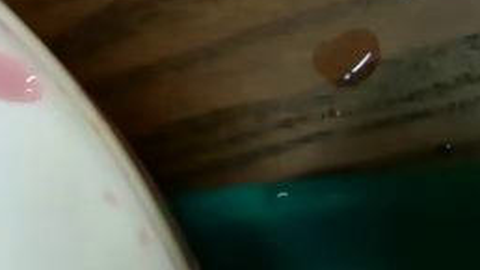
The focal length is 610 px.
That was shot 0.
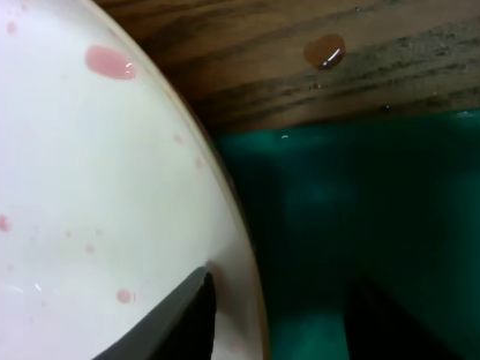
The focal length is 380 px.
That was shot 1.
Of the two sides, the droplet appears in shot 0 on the right.
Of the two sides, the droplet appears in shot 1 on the right.
